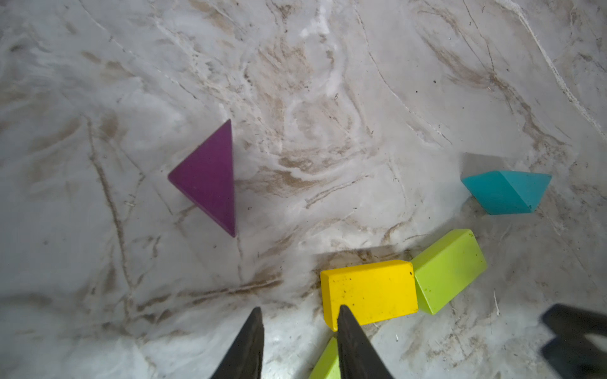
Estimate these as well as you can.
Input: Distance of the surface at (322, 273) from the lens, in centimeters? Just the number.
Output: 13.2
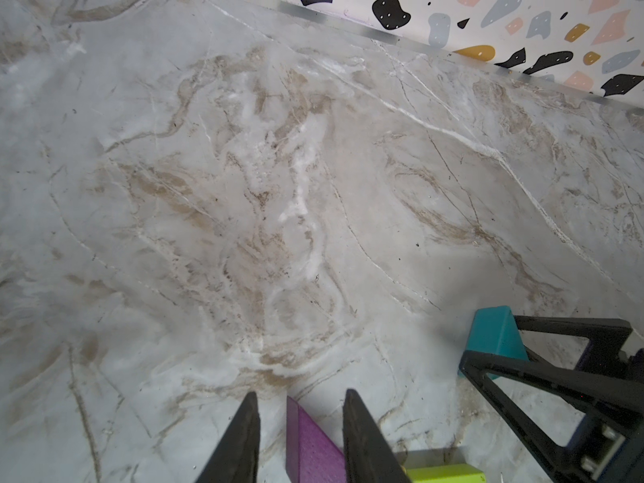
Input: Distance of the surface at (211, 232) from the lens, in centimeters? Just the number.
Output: 18.5
